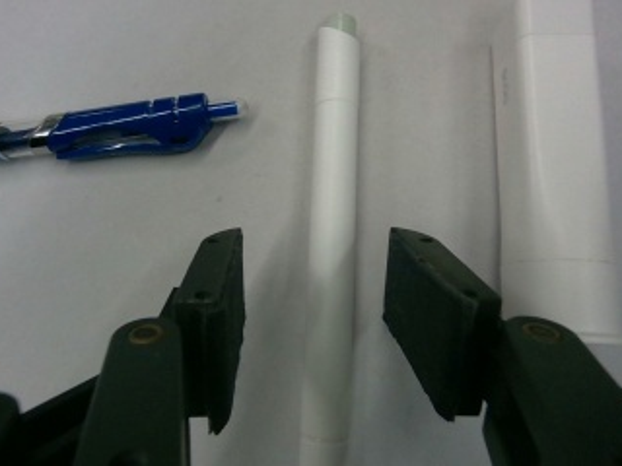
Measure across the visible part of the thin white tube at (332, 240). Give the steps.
Real size ≈ 1.3 cm
Endpoints: (309, 239), (354, 241)
Size in pixels = √((354 - 309)² + (241 - 239)²) = 45 px
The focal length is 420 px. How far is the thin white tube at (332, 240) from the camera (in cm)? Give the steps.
Distance = focal length · real size / size in pixels = 420 · 1.3 / 45 = 12.1 cm
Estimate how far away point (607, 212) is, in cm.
10.1
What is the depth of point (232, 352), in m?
0.076
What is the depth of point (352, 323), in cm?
12.5
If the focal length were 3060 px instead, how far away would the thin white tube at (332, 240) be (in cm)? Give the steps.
Distance = focal length · real size / size in pixels = 3060 · 1.3 / 45 = 88.4 cm
